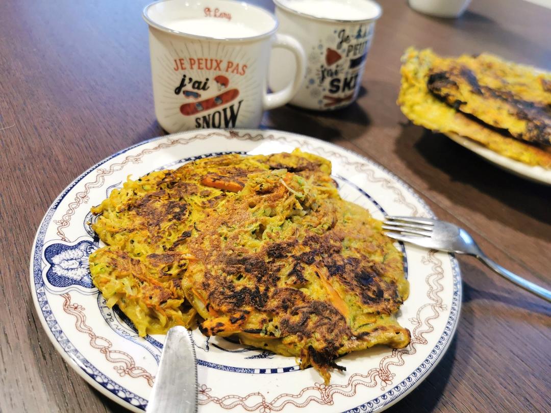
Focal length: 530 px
| depth reading for the mug handle @ x=298, y=75 | 38.5 centimetres |
| estimated depth of the fork tine @ x=412, y=220 | 32.3 centimetres |
| the mug handle @ x=298, y=75 / the fork tine @ x=412, y=220 distance | 13.8 centimetres |
| the point at x=534, y=194 / the potato pancake @ x=253, y=257 distance | 24.2 centimetres |
| the potato pancake @ x=253, y=257 range from camera | 27.6 centimetres |
| the point at x=534, y=194 observed depth | 39.6 centimetres |
| the point at x=107, y=93/the point at x=170, y=36 farther from lens | The point at x=107, y=93 |
